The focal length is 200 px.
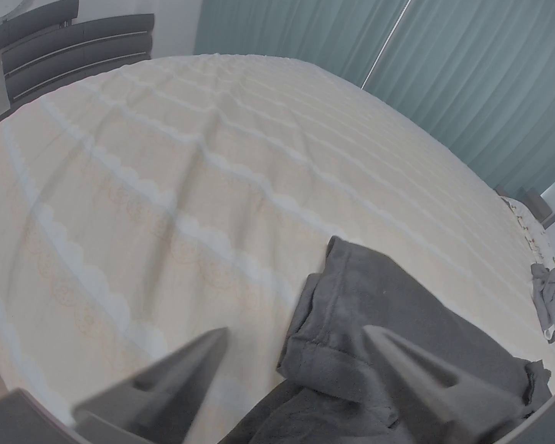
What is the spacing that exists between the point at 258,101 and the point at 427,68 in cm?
145.2

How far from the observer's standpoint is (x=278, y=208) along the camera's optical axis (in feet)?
0.60

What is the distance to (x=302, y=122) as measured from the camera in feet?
1.05

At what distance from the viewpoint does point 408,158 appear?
1.302 ft

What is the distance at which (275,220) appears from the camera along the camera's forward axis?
172mm

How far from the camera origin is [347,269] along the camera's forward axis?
14.9 centimetres

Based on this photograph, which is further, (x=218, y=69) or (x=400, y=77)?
(x=400, y=77)

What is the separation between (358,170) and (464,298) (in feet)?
0.76

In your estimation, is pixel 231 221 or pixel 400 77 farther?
pixel 400 77

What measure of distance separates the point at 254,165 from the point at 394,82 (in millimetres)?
1538

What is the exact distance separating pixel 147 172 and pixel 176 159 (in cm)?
3.1

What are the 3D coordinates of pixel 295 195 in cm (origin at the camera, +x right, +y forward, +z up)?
(1.8, 19.8, 2.6)

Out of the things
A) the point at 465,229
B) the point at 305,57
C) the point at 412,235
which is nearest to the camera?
the point at 412,235

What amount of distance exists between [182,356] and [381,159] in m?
0.39

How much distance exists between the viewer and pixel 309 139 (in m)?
0.28

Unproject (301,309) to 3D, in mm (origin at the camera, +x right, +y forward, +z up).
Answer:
(16, 127, -59)

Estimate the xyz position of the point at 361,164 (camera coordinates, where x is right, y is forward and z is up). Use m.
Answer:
(0.128, 0.287, 0.090)

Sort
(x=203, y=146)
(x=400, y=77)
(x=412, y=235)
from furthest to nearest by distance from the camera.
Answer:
(x=400, y=77)
(x=412, y=235)
(x=203, y=146)

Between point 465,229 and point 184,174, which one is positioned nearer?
point 184,174

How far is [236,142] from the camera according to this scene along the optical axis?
227mm

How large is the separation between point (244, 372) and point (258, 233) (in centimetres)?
9.9

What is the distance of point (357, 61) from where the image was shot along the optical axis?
1138 millimetres

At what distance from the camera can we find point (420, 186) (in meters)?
0.32
